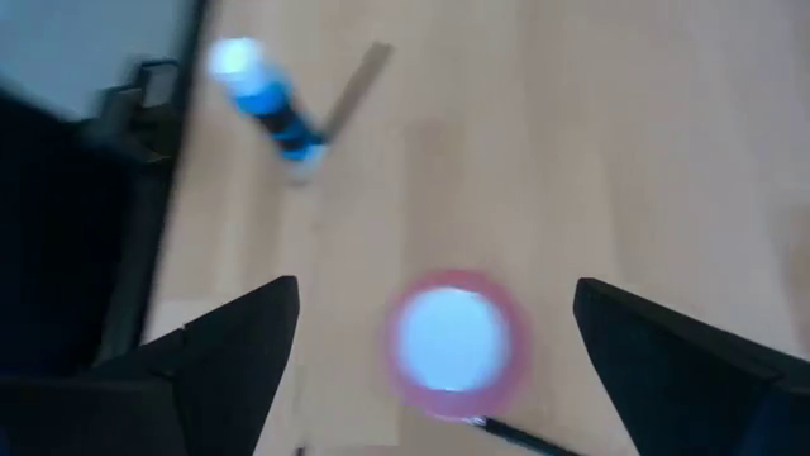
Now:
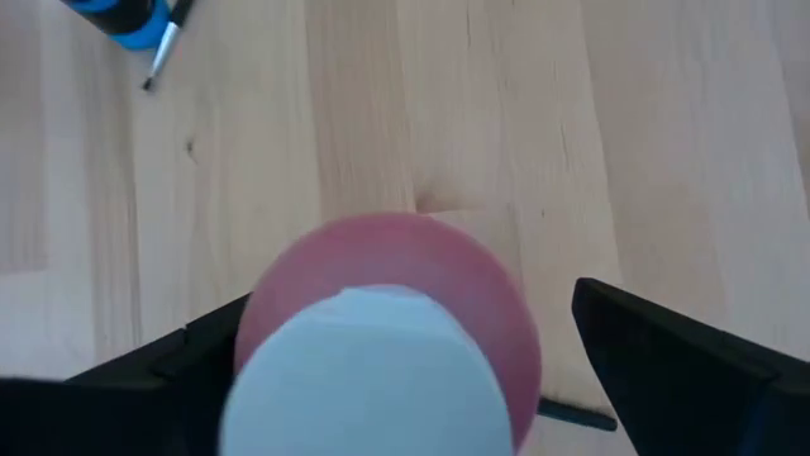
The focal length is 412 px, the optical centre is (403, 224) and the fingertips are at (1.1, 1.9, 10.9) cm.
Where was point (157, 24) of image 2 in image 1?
[313, 146]
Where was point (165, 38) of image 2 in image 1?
[315, 155]
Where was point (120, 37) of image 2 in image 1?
[288, 153]
